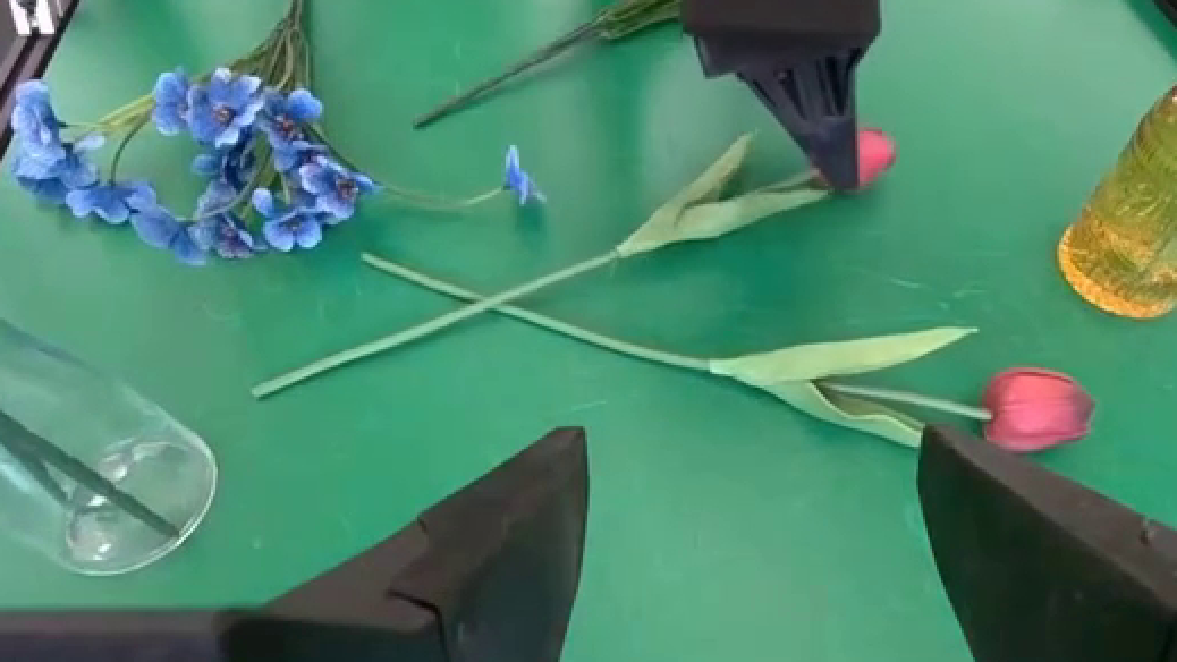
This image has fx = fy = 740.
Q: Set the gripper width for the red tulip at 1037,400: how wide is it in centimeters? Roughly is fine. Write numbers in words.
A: four centimetres
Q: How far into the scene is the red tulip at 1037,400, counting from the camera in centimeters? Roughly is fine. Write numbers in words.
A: thirty centimetres
